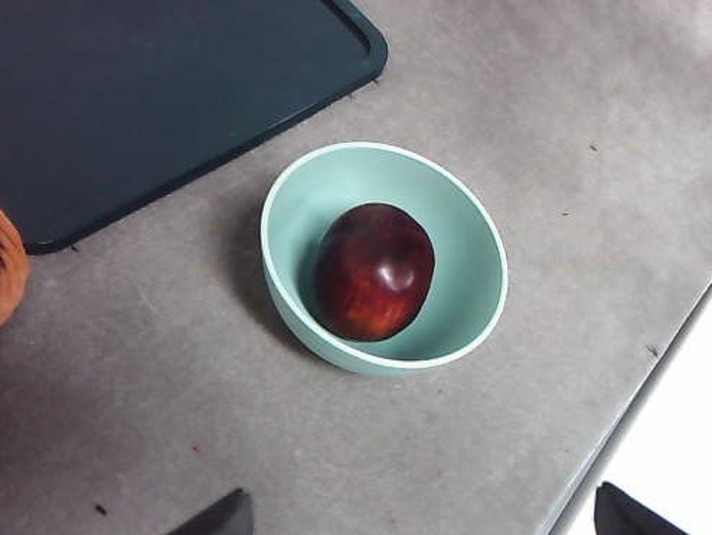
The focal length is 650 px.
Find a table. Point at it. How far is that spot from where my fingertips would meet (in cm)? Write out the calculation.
Where the fingertips would meet: pixel (431, 504), depth ≈ 12.3 cm
Table: pixel (388, 476), depth ≈ 31.8 cm
Forward = object depth - fingertip depth = 31.8 - 12.3 = 19.5 cm
Right of the fingertips ≈ -1.9 cm
Down from the fingertips ≈ 3.3 cm
Straight-line distance = √(forward² + right² + down²) = √(19.5² + (-1.9)² + 3.3²) = 19.9 cm
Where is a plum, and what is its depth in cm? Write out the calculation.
Pixel: (372, 270)
Opposite edges: (352, 338), (395, 208)
Size in the image = √((395 - 352)² + (338 - 208)²) = 137 px
Actual size ≈ 6.6 cm
Distance from the camera = focal length × actual size / size in the image = 650 × 6.6 / 137 = 31.3 cm
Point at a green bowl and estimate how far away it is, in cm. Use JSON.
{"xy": [474, 309], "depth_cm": 34.0}
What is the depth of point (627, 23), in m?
0.562
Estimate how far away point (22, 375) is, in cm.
27.5
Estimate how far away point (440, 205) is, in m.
0.353
